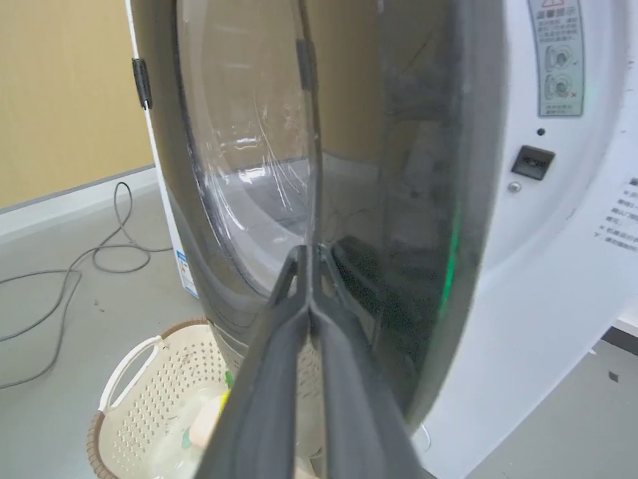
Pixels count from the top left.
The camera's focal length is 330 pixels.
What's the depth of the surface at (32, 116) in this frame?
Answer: 79.2 cm
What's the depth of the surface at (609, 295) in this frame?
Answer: 24.3 cm
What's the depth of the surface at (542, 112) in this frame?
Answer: 23.1 cm
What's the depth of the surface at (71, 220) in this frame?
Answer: 95.4 cm
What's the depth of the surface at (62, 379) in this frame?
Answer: 55.8 cm
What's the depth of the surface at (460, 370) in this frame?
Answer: 35.9 cm
